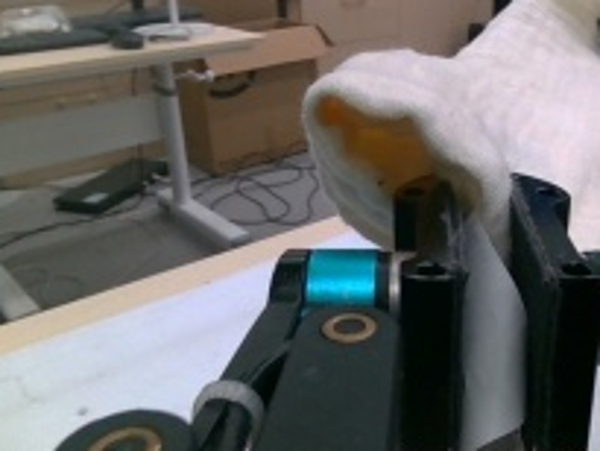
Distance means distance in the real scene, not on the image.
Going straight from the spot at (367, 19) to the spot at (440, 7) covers 0.48 m.
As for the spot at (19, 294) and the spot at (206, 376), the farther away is the spot at (19, 294).
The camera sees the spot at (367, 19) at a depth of 3.06 m.
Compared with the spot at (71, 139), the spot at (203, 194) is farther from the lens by 0.50 m.
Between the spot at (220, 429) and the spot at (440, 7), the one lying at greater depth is the spot at (440, 7).
